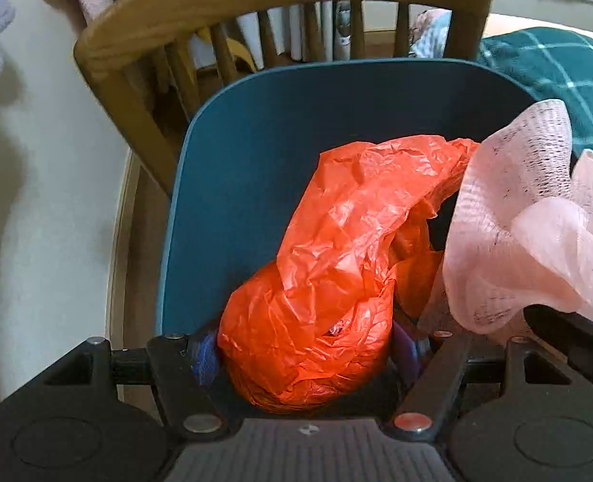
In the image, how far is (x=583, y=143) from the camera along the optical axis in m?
0.32

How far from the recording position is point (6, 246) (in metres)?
0.51

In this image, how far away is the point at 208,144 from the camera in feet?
0.66

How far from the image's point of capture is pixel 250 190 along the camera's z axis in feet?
0.85

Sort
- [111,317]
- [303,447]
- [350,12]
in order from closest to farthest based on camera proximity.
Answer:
[303,447] → [350,12] → [111,317]

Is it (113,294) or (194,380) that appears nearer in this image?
(194,380)

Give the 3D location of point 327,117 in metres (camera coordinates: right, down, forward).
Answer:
(0.022, -0.088, 0.245)

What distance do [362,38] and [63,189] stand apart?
28.95 inches

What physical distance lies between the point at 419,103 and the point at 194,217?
0.571ft

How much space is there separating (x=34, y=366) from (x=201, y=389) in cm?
70.2

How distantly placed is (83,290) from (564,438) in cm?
92.5

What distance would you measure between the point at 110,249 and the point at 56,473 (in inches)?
40.11

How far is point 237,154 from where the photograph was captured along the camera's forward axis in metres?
0.23

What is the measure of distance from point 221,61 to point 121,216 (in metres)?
0.79

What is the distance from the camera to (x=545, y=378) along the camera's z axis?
0.07m

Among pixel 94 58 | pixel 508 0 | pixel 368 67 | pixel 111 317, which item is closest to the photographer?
pixel 368 67

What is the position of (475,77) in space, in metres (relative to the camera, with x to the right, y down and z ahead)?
(0.122, -0.112, 0.205)

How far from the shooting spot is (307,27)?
358 mm

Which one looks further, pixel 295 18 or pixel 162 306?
pixel 295 18

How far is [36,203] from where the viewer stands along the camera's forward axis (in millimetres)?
614

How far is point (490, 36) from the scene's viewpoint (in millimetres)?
469

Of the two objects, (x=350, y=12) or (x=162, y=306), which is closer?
(x=162, y=306)

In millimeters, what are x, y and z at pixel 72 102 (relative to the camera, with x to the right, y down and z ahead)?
(-593, -357, 754)
